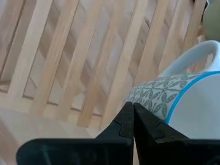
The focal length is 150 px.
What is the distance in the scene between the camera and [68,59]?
178mm

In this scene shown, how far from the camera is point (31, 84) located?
0.175 m

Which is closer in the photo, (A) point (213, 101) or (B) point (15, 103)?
(A) point (213, 101)

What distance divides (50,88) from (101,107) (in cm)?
6.2

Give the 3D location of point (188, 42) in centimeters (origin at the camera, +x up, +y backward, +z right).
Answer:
(5.4, -19.3, 10.5)

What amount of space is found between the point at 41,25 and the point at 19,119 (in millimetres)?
113

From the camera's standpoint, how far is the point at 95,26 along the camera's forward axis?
181 millimetres

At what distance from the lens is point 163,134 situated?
6.0 centimetres

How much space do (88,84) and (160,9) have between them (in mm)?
129

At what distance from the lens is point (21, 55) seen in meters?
0.174

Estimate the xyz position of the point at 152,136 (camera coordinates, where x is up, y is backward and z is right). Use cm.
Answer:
(-2.2, -5.9, 1.7)

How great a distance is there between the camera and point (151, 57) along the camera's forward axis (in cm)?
18.4

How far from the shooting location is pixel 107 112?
0.591ft

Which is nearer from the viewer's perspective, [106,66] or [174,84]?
[174,84]

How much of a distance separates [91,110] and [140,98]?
0.085 m

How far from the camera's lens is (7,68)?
0.173 metres
